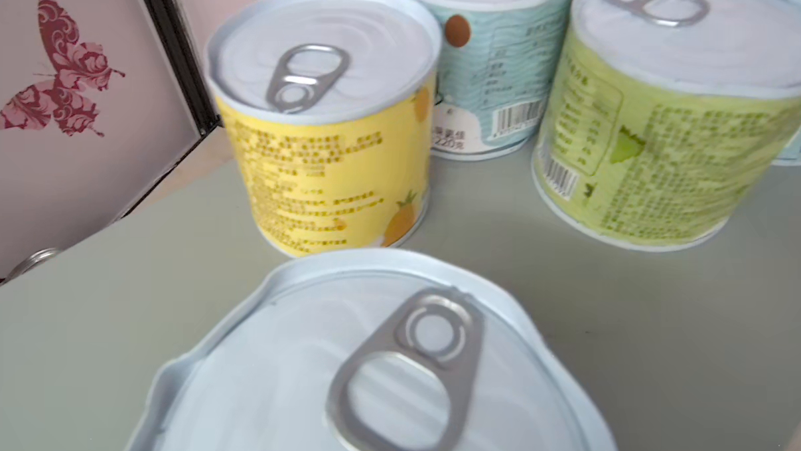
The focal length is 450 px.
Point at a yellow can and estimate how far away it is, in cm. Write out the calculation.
Pixel: (325, 60)
Edges: (226, 130), (432, 106)
Size in pixels = sqrt((432 - 226)**2 + (130 - 106)**2) = 207 px
True size ~ 6.3 cm
Distance = focal length * true size / size in pixels = 450 * 6.3 / 207 = 13.7 cm
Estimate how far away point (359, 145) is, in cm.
12.9
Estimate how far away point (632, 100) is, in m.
0.128
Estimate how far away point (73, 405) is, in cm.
14.2
